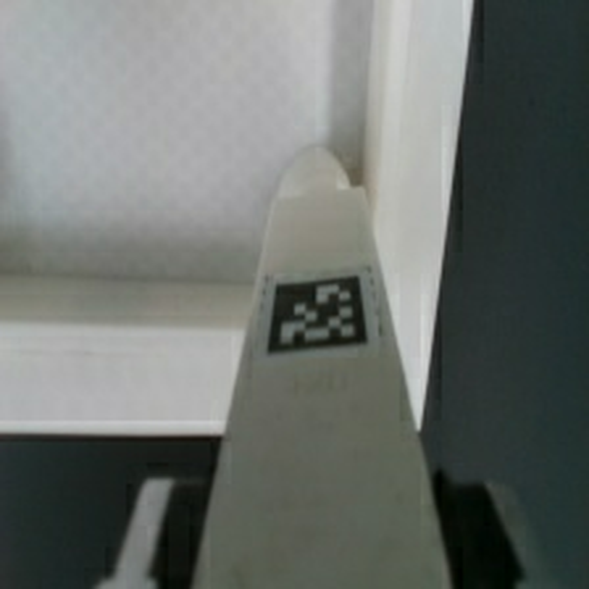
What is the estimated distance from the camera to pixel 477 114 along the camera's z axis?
0.17 metres

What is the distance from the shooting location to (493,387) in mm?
207

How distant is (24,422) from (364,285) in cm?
14.2

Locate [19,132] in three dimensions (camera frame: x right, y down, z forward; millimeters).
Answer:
(-108, -34, 161)

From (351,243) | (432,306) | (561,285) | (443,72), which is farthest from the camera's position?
(561,285)

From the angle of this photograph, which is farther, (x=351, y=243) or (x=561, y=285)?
(x=561, y=285)

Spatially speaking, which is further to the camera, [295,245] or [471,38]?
[471,38]

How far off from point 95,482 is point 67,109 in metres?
0.10

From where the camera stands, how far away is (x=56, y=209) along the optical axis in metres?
0.17

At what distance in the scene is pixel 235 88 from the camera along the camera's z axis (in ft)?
0.54

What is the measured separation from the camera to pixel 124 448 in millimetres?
199

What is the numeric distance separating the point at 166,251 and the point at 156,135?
28 mm

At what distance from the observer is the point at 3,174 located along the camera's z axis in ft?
0.54

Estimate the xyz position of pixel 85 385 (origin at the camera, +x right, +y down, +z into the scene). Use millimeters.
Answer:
(-82, 21, 160)

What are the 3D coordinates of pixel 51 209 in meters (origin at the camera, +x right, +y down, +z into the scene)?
(-0.100, -0.018, 0.169)

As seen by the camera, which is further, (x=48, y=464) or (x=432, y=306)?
(x=48, y=464)

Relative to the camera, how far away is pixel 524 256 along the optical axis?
0.19 metres

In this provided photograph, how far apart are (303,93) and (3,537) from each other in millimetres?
191

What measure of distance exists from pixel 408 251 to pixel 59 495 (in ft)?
0.58

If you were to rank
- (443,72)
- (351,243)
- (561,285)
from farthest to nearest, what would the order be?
1. (561,285)
2. (443,72)
3. (351,243)

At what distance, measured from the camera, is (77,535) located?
209mm

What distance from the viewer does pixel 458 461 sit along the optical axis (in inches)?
8.49
